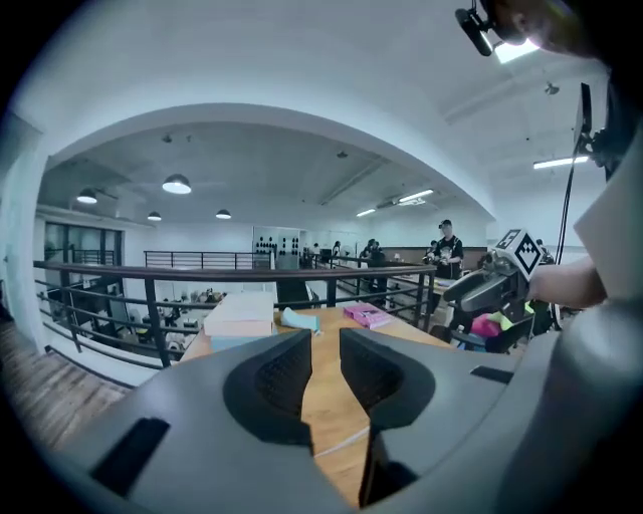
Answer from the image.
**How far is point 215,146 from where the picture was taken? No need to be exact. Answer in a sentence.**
That's 2.5 metres.

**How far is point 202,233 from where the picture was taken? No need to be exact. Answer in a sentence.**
That's 4.7 metres.

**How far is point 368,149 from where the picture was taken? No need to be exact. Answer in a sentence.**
That's 1.3 metres.

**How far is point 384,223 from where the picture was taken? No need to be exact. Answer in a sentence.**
That's 5.5 metres.

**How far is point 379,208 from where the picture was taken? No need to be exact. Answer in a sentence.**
That's 5.2 metres.

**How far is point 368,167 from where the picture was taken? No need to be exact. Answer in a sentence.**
That's 3.4 metres.

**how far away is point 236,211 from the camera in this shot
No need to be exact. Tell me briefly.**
4.9 metres from the camera.

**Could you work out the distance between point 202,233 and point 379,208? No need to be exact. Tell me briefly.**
About 6.5 metres.

